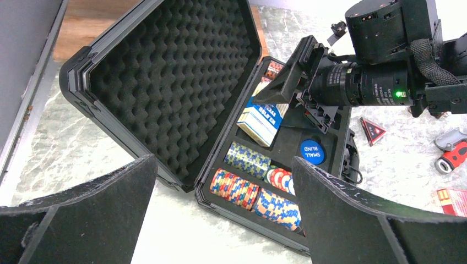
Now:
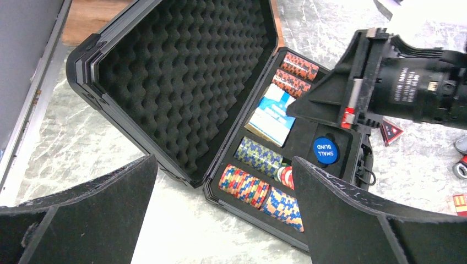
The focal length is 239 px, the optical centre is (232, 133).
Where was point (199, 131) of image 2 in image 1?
[189, 137]
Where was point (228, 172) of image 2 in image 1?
[219, 176]
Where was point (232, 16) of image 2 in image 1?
[216, 28]
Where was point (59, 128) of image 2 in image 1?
[51, 142]
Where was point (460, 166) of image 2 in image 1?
[441, 162]
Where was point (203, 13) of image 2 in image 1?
[188, 26]
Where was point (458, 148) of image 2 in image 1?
[438, 145]
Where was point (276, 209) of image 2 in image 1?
[266, 209]
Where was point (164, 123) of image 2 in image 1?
[155, 130]
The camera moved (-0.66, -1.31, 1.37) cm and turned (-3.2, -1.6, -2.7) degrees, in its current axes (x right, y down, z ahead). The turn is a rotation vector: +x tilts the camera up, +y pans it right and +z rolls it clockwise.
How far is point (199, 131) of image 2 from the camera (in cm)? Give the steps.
In image 1: (189, 137)
Lens distortion: small
With the camera's turn undone = (189, 137) rotated by (3.2, 1.6, 2.7) degrees = (196, 122)
Disparity in y = 122 - 131 = -9 px, too small to triangulate
Depth by eye: about 34.3 cm
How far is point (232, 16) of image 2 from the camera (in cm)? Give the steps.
In image 1: (216, 28)
Lens distortion: small
With the camera's turn undone = (216, 28) rotated by (3.2, 1.6, 2.7) degrees = (228, 11)
Disparity in y = 11 - 16 = -5 px, too small to triangulate
Depth by eye: about 36.6 cm
